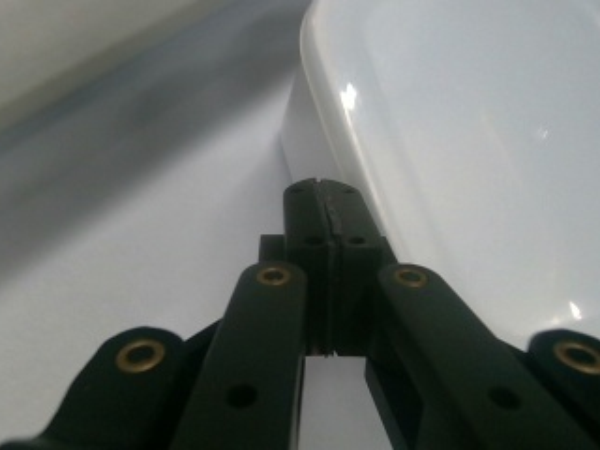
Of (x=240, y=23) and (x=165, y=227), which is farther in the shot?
(x=240, y=23)

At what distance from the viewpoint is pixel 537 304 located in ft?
0.551

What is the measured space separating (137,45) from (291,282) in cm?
12.7

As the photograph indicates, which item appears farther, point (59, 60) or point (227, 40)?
point (227, 40)

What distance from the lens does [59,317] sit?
0.412 feet

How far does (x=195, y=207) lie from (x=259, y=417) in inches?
4.28

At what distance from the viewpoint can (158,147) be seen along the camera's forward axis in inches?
5.97

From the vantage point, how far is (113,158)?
0.146m

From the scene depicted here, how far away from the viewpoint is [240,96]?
0.167 m

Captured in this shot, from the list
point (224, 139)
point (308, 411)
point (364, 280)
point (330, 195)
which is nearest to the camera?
point (364, 280)

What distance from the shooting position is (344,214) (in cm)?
9.6

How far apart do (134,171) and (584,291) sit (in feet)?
0.624

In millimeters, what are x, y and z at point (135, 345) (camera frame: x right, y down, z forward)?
(-25, 19, 62)

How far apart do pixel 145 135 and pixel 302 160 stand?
0.060 m

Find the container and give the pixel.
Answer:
(501, 160)

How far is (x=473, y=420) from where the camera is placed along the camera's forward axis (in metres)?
0.048

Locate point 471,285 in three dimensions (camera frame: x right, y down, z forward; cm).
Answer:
(6.8, 2.4, 16.2)

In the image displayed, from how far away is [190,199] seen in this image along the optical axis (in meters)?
0.148
